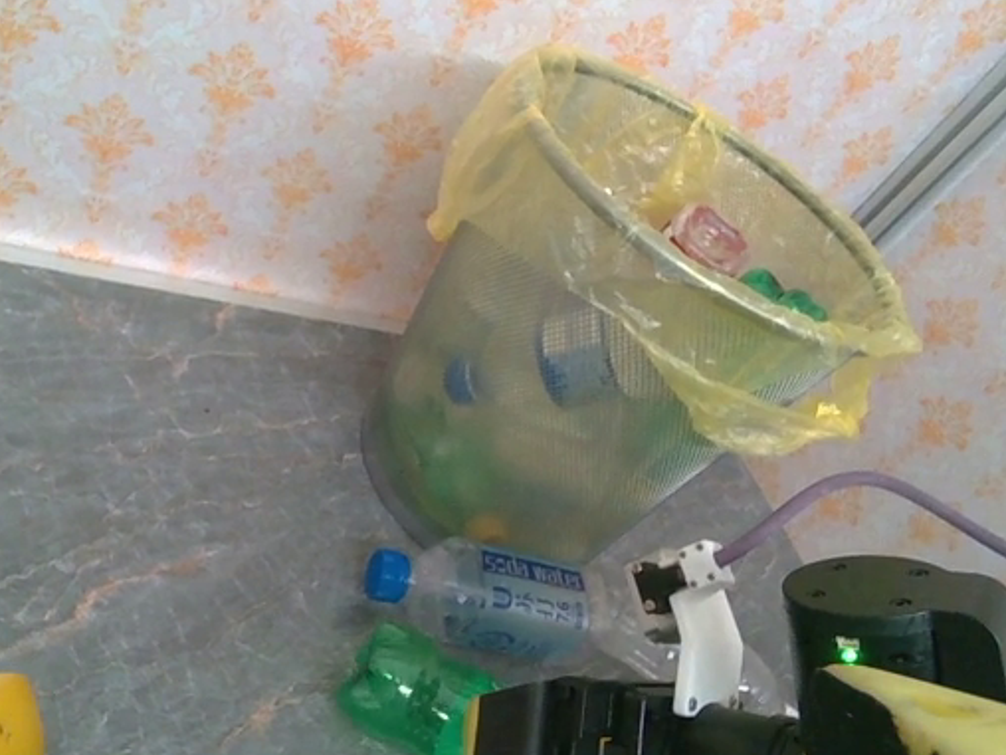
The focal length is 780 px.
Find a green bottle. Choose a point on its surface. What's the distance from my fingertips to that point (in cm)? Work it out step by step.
Where the fingertips would meet: at (416, 710), depth ≈ 9.4 cm
Green bottle: at (408, 696), depth ≈ 43.4 cm
Forward = object depth − fingertip depth = 43.4 − 9.4 = 34.0 cm
Right of the fingertips ≈ 0.0 cm
Down from the fingertips ≈ 11.9 cm
Straight-line distance = √(forward² + right² + down²) = √(34.0² + 0.0² + 11.9²) = 36.0 cm
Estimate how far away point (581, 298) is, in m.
0.392
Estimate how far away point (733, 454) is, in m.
0.830
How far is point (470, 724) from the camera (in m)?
0.364
